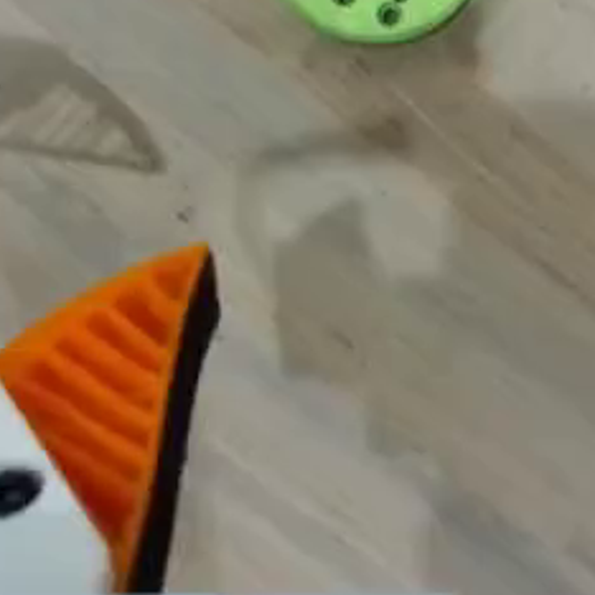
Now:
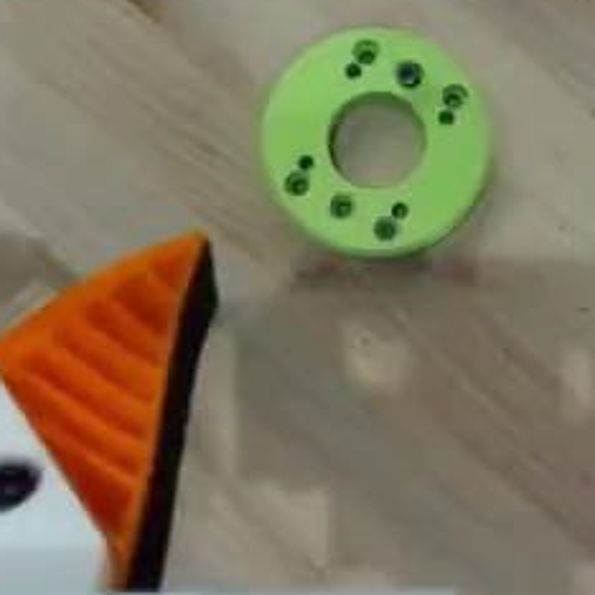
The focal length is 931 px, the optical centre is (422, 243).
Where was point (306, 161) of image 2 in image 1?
out of view
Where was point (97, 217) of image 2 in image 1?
[110, 19]
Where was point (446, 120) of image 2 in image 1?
out of view
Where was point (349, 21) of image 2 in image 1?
out of view
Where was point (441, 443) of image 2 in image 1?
[453, 220]
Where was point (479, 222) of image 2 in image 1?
[480, 2]
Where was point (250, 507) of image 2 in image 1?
[279, 286]
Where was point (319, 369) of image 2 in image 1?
[334, 156]
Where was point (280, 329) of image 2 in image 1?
[295, 119]
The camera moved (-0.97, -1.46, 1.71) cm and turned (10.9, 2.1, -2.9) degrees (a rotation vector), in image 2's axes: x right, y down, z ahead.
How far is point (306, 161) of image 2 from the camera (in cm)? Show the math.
Match in image 1: out of view, so can't triangulate
Depth ≈ 36.2 cm
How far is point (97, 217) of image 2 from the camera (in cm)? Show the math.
Match in image 1: (110, 19)
Lens distortion: small
With the camera's turn undone = (110, 19) rotated by (-10.9, -2.1, 2.9) degrees = (88, 183)
Disparity in y = 183 − 217 = -34 px
Pixels from centre = 183 − 243 = -60 px
Depth = (focal length × move down − pixels from centre × move ahead) ÷ disparity = (931 × (-1.46) − (-60) × 1.71) ÷ (-34) = (-1359.26 − (-102.6)) ÷ (-34) = -1256.66 ÷ (-34) = 37.0 cm
